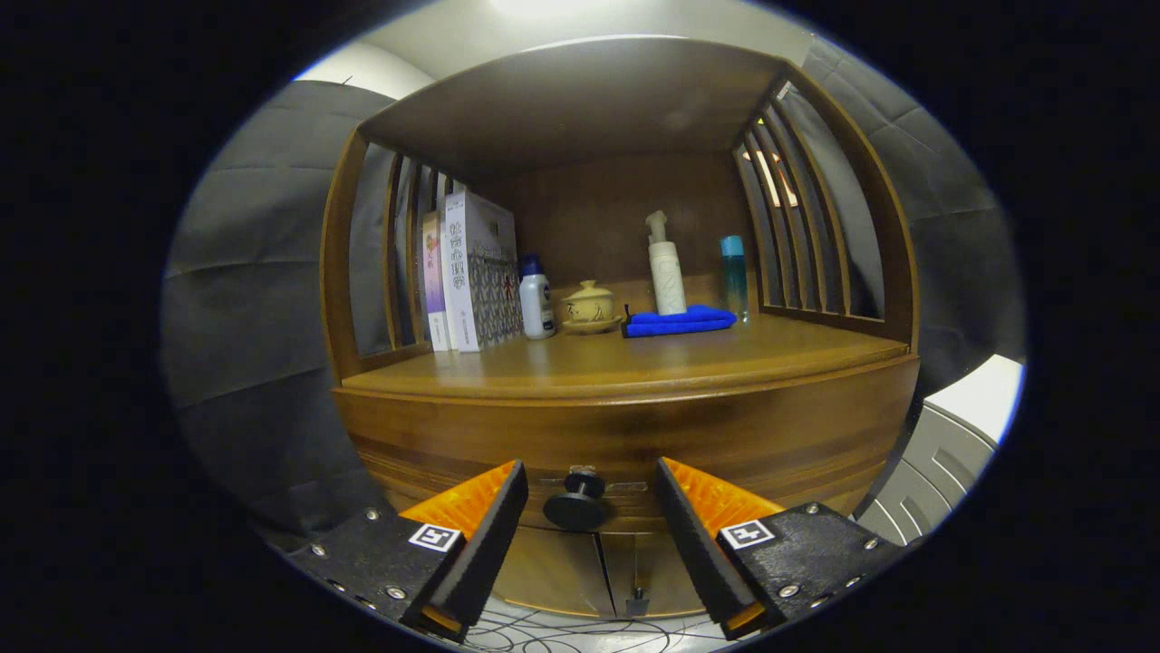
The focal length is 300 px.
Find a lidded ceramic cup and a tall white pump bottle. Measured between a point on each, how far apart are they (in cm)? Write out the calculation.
Lidded ceramic cup: pixel (588, 306), depth ≈ 41.1 cm
Tall white pump bottle: pixel (666, 268), depth ≈ 43.0 cm
Gap in the image plane ≈ 13.8 cm
Depth gap = 43.0 - 41.1 = 1.9 cm
Total distance = √(gap in the image plane² + depth gap²) = √(13.8² + 1.9²) = 13.9 cm
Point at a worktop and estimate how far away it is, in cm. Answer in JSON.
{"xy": [634, 367], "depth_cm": 21.6}
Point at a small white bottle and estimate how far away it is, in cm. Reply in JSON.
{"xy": [536, 298], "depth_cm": 41.2}
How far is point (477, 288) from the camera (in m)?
0.366
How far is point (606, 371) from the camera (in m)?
0.214
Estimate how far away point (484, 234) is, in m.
0.388
